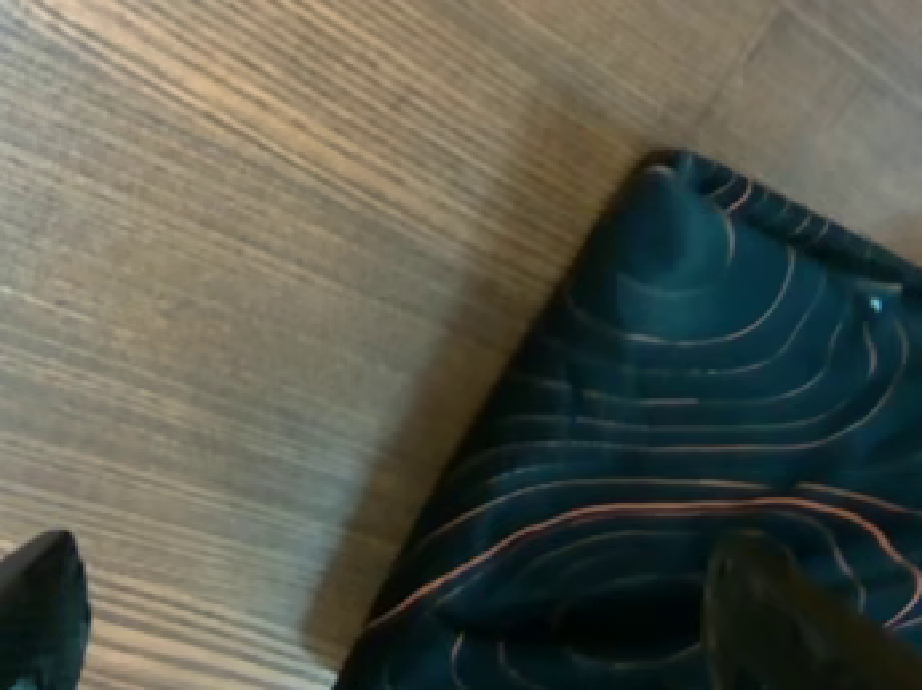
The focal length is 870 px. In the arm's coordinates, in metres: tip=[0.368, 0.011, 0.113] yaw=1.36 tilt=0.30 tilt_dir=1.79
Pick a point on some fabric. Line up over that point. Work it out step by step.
Fabric: at (765, 386)
Going straight down, the gripper lands at: (257, 241)
Offset right in the image: about 0.148 m
Offset up in the image: about -0.053 m
Image right, in the arm's axes = (cos(yaw), sin(yaw)) = (cos(1.36), sin(1.36)) = (0.209, 0.978)
Image up, in the arm's axes = (-sin(yaw), cos(yaw)) = (-0.978, 0.209)
Move = offset right * image right + offset up * image up = 0.148 * (0.209, 0.978) + (-0.053) * (-0.978, 0.209) = (0.083, 0.134) m
New position = tip + move = (0.368, 0.011) + (0.083, 0.134) = (0.451, 0.145) m
Length of the move = sqrt(0.083^2 + 0.134^2) = 0.158 m
Already lined up (within 0.02 m)? 0.158 >= 0.02, so no
